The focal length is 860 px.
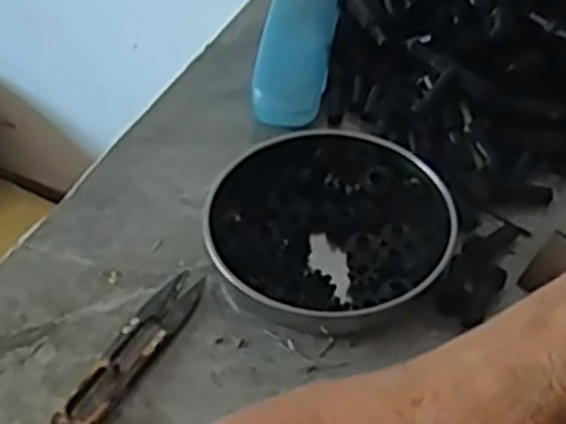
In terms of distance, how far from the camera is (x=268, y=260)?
49.0 cm

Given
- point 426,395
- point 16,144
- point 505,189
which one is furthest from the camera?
point 16,144

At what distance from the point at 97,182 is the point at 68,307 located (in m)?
0.103

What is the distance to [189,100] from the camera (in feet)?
1.990

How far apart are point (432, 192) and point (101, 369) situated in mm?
218

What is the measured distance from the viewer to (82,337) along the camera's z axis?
1.545 feet

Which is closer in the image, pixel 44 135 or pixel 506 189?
pixel 506 189

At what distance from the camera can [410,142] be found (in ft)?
1.855

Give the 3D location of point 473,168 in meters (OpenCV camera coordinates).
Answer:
(0.122, -0.028, 0.553)

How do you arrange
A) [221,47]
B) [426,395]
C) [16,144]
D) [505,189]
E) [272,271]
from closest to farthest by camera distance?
[426,395]
[272,271]
[505,189]
[221,47]
[16,144]

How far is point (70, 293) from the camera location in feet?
1.612

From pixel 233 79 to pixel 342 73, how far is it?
0.080 meters

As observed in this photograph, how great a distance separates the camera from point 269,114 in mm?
578

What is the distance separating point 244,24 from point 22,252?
26.3 cm

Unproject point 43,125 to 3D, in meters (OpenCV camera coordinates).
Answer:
(-0.419, -0.152, 1.517)

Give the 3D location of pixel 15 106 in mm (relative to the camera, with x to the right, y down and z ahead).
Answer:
(-454, -180, 1472)

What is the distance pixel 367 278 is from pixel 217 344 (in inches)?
3.61

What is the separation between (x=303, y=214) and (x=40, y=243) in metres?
0.159

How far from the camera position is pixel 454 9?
25.57 inches

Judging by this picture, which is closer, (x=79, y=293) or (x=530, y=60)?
(x=79, y=293)

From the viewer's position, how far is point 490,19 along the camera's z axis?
2.056ft

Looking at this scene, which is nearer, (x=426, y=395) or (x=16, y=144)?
(x=426, y=395)

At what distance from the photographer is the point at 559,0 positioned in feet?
2.023
